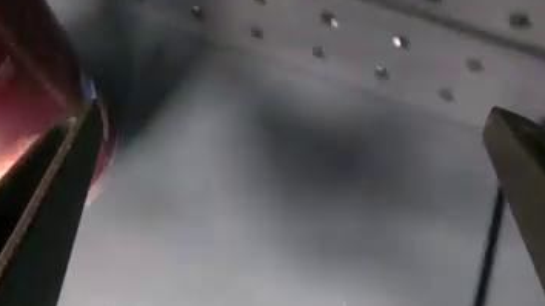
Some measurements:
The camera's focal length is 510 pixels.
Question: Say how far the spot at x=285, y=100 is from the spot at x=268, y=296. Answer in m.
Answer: 0.085

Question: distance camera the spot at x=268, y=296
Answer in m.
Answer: 0.201

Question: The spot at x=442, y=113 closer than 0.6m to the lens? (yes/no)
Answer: yes

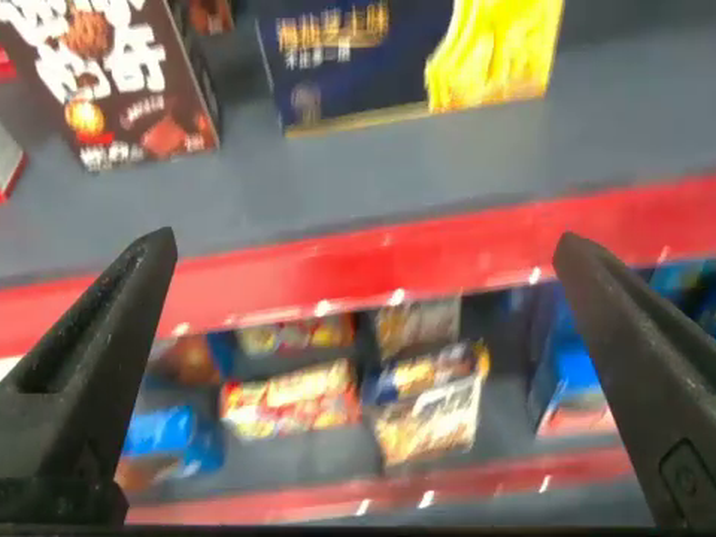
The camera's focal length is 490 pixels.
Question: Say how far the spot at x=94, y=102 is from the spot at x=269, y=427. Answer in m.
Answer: 0.392

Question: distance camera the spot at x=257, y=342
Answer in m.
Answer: 0.592

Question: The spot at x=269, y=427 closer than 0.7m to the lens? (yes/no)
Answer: yes

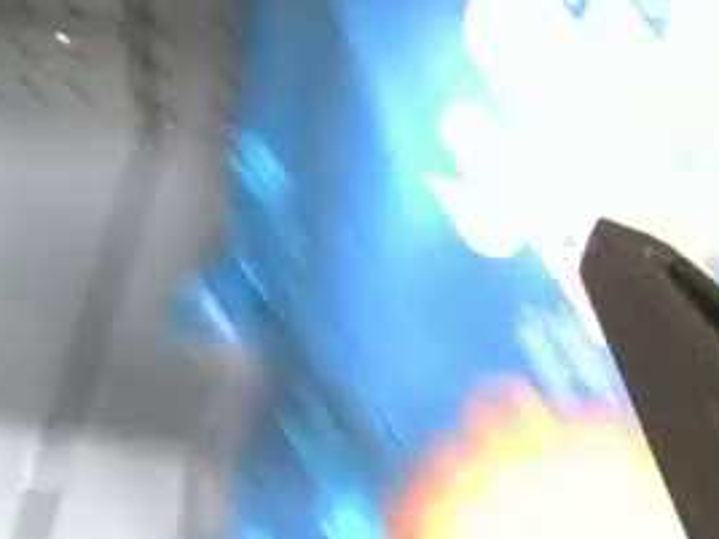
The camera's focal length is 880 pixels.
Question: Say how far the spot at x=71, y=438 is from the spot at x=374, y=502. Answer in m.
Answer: 0.151

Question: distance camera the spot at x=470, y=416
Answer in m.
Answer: 0.218

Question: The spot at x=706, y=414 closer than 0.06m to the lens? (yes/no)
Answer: no

